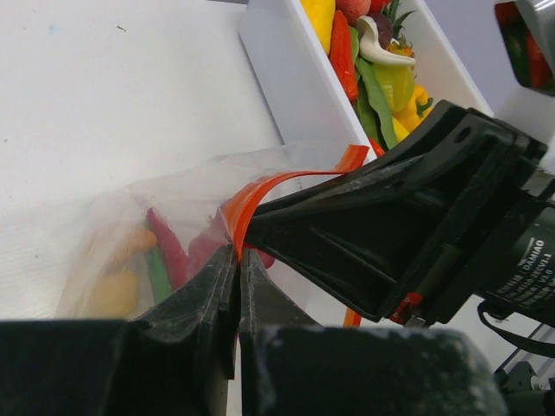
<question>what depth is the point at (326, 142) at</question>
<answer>The point at (326, 142) sits about 450 mm away.</answer>
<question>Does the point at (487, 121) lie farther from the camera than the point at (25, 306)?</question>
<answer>Nope</answer>
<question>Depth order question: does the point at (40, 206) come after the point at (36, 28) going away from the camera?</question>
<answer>Nope</answer>
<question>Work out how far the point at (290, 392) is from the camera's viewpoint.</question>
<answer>Around 30 mm.</answer>
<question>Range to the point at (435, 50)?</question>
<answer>Somewhere near 623 mm.</answer>
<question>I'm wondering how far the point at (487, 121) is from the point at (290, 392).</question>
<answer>Roughly 156 mm in a straight line.</answer>
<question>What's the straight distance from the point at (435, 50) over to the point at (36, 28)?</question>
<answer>Approximately 574 mm.</answer>
